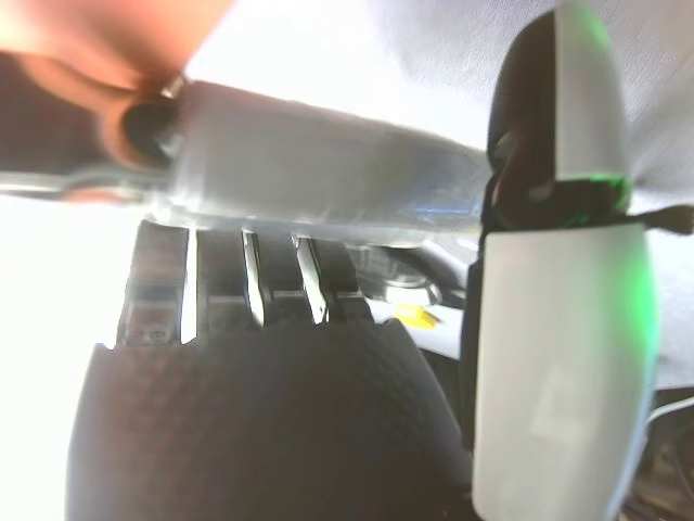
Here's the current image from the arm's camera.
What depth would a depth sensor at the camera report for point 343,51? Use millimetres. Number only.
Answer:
161
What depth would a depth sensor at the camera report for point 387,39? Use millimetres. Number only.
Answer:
148
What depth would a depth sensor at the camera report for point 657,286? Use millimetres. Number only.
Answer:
232
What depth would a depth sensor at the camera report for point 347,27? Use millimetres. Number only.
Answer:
149
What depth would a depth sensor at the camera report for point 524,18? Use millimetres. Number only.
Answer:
120
